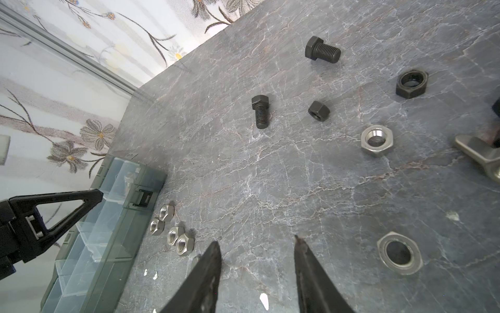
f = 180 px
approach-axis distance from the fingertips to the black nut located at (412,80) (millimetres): 109
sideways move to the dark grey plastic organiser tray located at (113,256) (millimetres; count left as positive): 226
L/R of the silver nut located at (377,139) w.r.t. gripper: right
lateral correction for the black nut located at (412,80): right
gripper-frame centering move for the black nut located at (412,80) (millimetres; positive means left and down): (-145, -68)
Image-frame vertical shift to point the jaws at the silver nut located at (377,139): up
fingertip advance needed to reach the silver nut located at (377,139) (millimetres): 82
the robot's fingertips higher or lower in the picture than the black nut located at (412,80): lower
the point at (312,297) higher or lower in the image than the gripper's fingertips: lower
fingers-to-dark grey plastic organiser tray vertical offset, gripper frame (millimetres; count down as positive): 180
